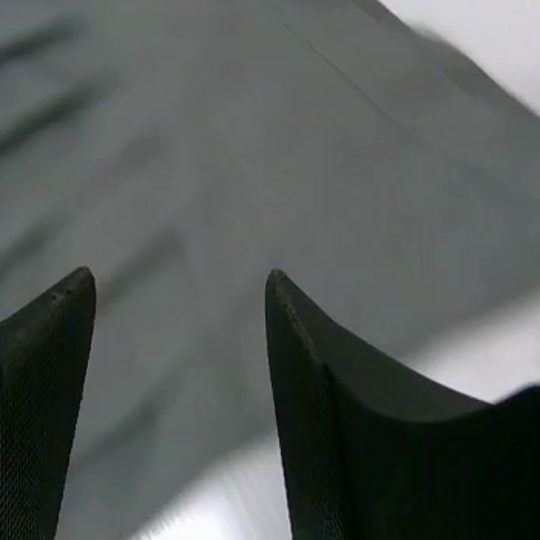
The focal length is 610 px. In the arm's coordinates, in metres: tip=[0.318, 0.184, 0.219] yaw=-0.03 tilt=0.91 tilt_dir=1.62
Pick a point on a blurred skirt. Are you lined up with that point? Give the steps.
Blurred skirt: pixel (158, 99)
Where the gripper would land if it went straight down: (228, 248)
Error right in the picture ~ -0.042 m
Error up in the picture ~ 0.088 m
Picture right, in the arm's axes = (cos(yaw), sin(yaw)) = (cos(-0.03), sin(-0.03)) = (1.000, -0.030)
Picture up, in the arm's axes = (-sin(yaw), cos(yaw)) = (0.030, 1.000)
Move = error right * picture right + error up * picture up = -0.042 * (1.000, -0.030) + 0.088 * (0.030, 1.000) = (-0.039, 0.089) m
Target = tip + move = (0.318, 0.184) + (-0.039, 0.089) = (0.279, 0.273) m
Distance to move = sqrt((-0.039)**2 + 0.089**2) = 0.097 m
Lined up (within 0.02 m)? 0.097 >= 0.02, so no
